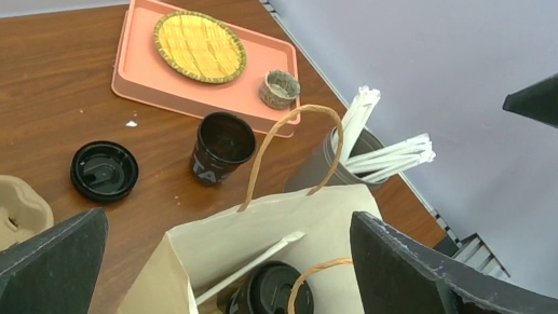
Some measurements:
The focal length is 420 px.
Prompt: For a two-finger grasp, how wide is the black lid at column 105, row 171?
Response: approximately 0.088 m

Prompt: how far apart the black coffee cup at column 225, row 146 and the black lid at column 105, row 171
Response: approximately 0.178 m

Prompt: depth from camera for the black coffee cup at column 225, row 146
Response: approximately 0.646 m

